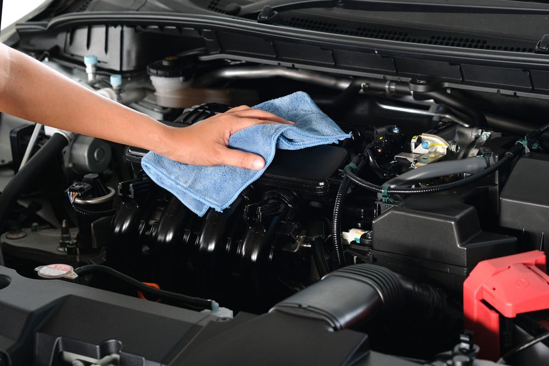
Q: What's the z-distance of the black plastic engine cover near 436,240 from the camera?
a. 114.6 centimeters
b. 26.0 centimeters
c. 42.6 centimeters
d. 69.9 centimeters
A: a.
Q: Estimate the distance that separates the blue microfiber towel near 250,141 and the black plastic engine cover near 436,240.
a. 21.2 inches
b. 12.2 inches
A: b.
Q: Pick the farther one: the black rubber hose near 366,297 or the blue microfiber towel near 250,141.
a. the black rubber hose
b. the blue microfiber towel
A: b.
